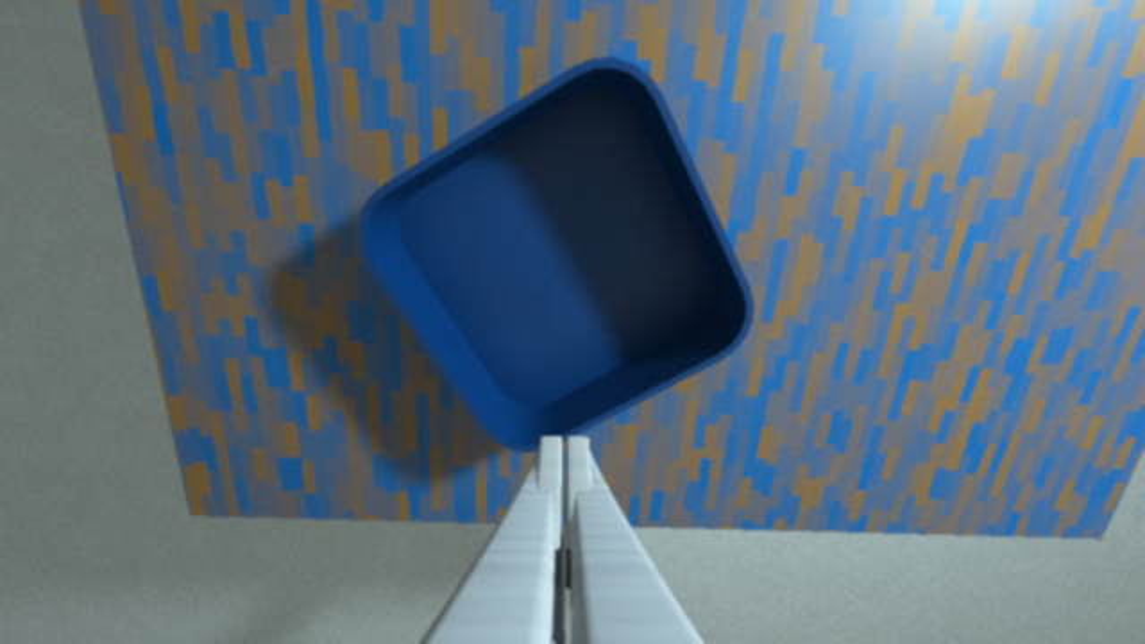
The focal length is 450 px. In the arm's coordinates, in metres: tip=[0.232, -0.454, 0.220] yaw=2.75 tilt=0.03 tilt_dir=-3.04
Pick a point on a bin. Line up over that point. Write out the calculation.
Bin: at (560, 258)
Going straight down, the gripper lands at: (558, 264)
Error right in the picture ~ 0.002 m
Error up in the picture ~ 0.005 m
Picture right, in the arm's axes = (cos(yaw), sin(yaw)) = (cos(2.75), sin(2.75)) = (-0.924, 0.382)
Picture up, in the arm's axes = (-sin(yaw), cos(yaw)) = (-0.382, -0.924)
Move = error right * picture right + error up * picture up = 0.002 * (-0.924, 0.382) + 0.005 * (-0.382, -0.924) = (-0.004, -0.004) m
Target = tip + move = (0.232, -0.454) + (-0.004, -0.004) = (0.228, -0.458) m
Distance to move = sqrt((-0.004)**2 + (-0.004)**2) = 0.006 m
Lined up to begin with (within 0.02 m)? 0.006 < 0.02, so yes
